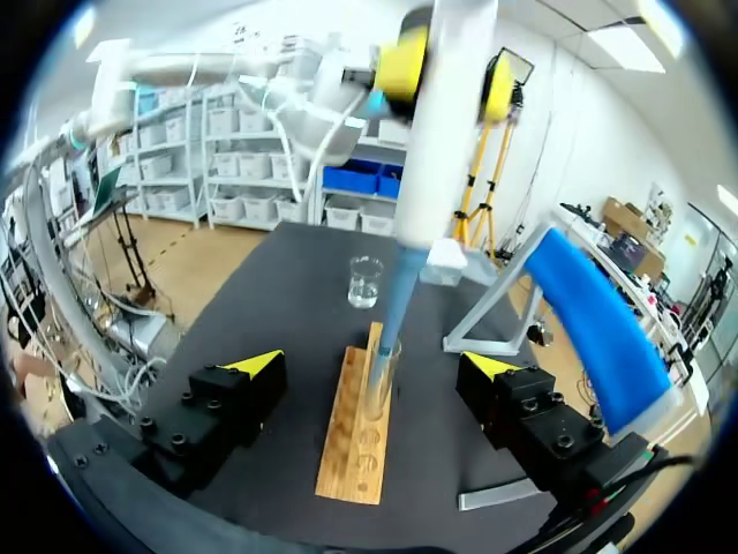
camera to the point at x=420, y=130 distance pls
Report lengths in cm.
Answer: About 8.1 cm
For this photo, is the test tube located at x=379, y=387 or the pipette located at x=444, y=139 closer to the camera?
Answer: The pipette
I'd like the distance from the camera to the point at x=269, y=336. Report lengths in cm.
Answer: About 38.9 cm
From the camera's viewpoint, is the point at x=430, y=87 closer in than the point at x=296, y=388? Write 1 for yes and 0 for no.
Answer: 1
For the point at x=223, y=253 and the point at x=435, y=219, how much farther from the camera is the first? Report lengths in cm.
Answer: About 171.9 cm
